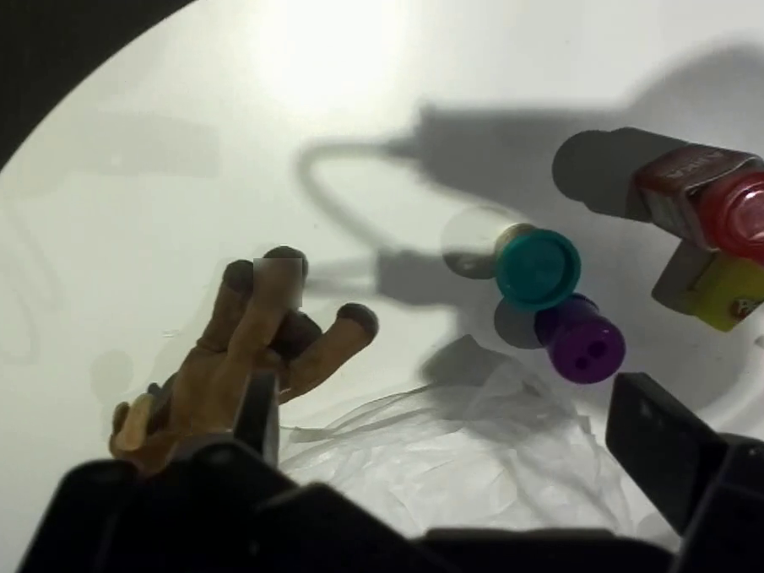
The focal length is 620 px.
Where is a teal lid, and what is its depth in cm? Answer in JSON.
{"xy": [539, 262], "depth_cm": 38.5}
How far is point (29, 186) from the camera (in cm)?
46.0
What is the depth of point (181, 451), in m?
0.456
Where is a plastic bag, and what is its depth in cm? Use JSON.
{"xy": [452, 456], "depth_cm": 48.4}
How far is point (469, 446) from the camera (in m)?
0.478
